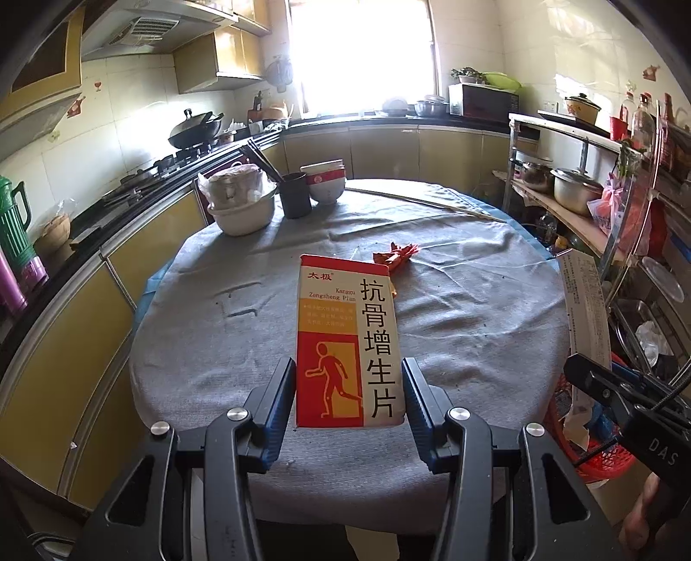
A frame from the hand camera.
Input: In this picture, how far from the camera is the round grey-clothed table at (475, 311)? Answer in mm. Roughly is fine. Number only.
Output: 340
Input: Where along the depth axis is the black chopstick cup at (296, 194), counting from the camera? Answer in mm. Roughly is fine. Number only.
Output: 609
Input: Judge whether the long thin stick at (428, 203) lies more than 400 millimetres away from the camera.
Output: Yes.
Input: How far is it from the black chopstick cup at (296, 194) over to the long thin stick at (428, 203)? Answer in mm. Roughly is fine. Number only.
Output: 335
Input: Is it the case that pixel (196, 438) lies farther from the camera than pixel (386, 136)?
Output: No.
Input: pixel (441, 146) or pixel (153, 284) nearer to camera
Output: pixel (153, 284)
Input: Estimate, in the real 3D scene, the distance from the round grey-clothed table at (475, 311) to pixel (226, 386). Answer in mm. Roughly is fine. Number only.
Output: 344
